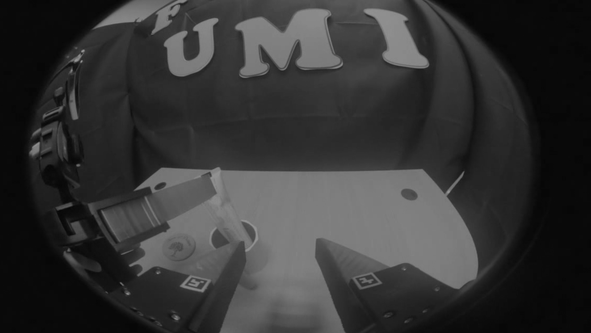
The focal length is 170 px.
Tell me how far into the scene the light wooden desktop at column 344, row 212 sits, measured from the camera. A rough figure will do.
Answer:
388 mm from the camera.
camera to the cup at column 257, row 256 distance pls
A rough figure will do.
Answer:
I'd estimate 234 mm.
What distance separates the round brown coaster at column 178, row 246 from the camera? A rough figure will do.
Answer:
About 281 mm from the camera.
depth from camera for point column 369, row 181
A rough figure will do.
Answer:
Point column 369, row 181 sits about 496 mm away.
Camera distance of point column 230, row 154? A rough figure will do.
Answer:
Point column 230, row 154 sits about 651 mm away.
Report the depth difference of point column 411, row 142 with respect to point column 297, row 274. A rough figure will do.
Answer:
Point column 411, row 142 is 240 mm farther back.
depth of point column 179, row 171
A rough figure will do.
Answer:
Approximately 607 mm.
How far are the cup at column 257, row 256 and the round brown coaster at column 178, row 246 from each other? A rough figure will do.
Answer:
That's roughly 220 mm.
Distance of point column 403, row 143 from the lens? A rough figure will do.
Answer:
Somewhere near 497 mm.
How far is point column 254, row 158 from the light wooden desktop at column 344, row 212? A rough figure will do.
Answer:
Just about 409 mm.
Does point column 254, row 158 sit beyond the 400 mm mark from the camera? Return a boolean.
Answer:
true
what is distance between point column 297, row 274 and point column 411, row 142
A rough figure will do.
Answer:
Estimated: 563 mm.
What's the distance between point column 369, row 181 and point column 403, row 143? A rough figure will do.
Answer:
That's roughly 203 mm.
